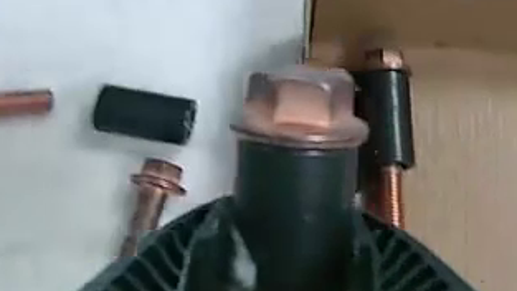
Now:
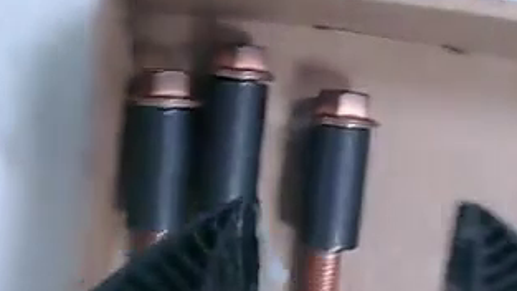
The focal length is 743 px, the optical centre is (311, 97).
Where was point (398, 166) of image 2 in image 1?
[515, 142]
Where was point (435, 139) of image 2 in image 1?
out of view
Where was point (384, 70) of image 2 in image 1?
[493, 73]
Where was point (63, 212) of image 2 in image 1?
hidden
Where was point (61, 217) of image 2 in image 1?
hidden
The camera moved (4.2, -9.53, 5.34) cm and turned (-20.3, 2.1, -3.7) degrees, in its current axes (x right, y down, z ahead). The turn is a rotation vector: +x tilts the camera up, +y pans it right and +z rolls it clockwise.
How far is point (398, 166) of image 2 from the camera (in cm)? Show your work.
In image 1: (515, 142)
Lens distortion: small
Without the rotation = (515, 142) rotated by (20.3, -2.1, 3.7) degrees = (498, -114)
Shift in y = -114 - 166 = -280 px
Pixels from centre = -114 - 97 = -211 px
Depth = (focal length · move down - pixels from centre · move ahead) / shift = (743 · (-9.53) - (-211) · 5.34) / (-280) = (-7080.79 - (-1126.74)) / (-280) = -5954.05 / (-280) = 21.3 cm
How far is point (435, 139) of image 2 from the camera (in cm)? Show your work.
In image 1: out of view, so can't triangulate
Depth ≈ 21.4 cm
